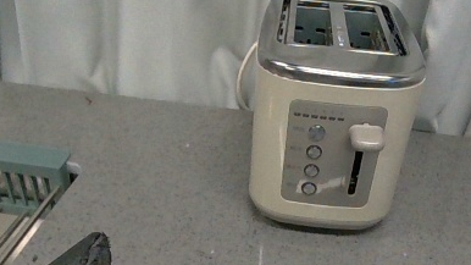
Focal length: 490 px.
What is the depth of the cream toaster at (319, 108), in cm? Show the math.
Real size ≈ 13.9 cm
Edges: (255, 102), (412, 119)
Size in pixels = √((412 − 255)² + (119 − 102)²) = 158 px
Distance from the camera = focal length × real size / size in pixels = 490 × 13.9 / 158 = 43.1 cm
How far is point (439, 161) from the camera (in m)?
0.63
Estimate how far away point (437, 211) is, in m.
0.54
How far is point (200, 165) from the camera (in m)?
0.59
